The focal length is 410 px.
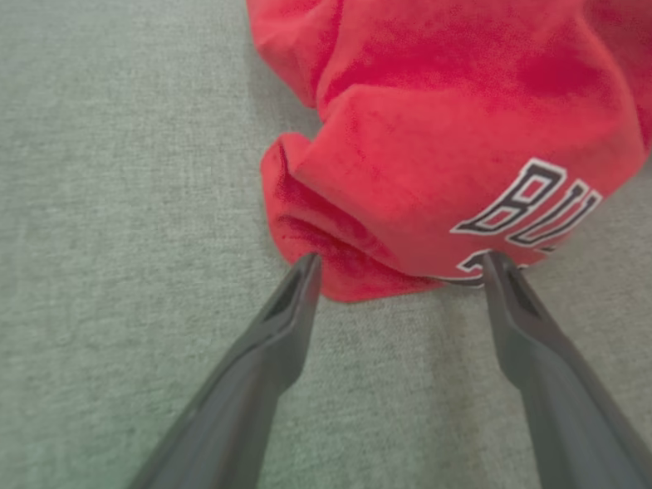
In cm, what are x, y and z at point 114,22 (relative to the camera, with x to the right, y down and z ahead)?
(-9.6, -10.2, 20.0)

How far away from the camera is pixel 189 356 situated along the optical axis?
0.11 m

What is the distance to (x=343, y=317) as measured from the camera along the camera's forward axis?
0.401ft

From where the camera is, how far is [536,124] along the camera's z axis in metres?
0.09

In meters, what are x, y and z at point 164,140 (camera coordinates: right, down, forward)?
(-0.057, -0.037, 0.154)

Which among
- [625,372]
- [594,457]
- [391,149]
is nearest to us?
[594,457]

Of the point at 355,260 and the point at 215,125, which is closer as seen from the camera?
the point at 355,260

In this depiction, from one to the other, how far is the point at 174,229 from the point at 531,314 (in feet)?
0.35

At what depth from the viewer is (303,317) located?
0.09m

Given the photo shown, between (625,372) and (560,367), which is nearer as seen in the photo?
(560,367)

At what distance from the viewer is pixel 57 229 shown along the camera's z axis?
0.13 metres

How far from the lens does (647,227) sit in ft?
0.49

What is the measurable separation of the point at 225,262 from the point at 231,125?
0.06 metres

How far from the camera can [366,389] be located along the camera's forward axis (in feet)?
0.37

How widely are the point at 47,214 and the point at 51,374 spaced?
50 millimetres

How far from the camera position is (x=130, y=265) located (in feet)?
0.41

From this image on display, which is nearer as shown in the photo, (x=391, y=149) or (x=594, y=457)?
(x=594, y=457)

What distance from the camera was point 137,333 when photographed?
0.380ft

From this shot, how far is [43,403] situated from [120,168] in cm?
7.5

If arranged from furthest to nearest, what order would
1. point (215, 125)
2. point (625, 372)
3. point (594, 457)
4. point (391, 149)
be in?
point (215, 125) → point (625, 372) → point (391, 149) → point (594, 457)

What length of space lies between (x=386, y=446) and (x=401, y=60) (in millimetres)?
102

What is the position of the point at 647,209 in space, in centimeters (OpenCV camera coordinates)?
(14.0, -1.6, 15.5)

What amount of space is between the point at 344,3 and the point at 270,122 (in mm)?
61
